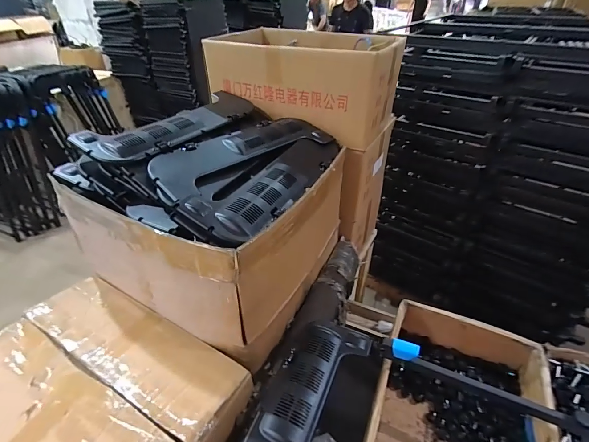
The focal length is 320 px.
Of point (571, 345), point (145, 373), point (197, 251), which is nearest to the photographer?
point (197, 251)

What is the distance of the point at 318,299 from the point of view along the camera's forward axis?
0.896 metres

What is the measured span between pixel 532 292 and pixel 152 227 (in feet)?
5.081

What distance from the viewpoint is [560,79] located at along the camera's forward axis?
1494 mm

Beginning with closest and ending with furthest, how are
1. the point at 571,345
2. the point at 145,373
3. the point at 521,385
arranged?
the point at 145,373 < the point at 521,385 < the point at 571,345

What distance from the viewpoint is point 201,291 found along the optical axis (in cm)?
62.4

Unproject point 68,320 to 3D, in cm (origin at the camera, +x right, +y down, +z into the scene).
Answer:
(-52.8, 23.2, 74.9)

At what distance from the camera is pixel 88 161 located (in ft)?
2.267

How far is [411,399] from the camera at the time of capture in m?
0.843

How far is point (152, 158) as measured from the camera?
26.88 inches

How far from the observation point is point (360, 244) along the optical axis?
1.267 m

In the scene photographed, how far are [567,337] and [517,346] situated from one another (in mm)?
839

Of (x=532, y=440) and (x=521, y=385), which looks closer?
(x=532, y=440)

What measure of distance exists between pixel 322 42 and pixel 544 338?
1.593m

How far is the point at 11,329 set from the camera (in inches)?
28.46

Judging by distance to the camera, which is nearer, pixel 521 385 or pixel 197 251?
pixel 197 251

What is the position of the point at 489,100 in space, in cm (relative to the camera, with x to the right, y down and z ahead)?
(69.7, -43.0, 115.2)

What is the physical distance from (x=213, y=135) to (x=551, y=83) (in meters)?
1.653

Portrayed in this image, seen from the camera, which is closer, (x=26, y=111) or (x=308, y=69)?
(x=308, y=69)

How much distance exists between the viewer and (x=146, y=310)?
77.9 centimetres

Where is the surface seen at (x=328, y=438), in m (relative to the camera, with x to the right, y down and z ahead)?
(0.069, 0.440, 0.650)

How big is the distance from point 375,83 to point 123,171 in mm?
646

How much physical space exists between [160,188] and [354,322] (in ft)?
2.603
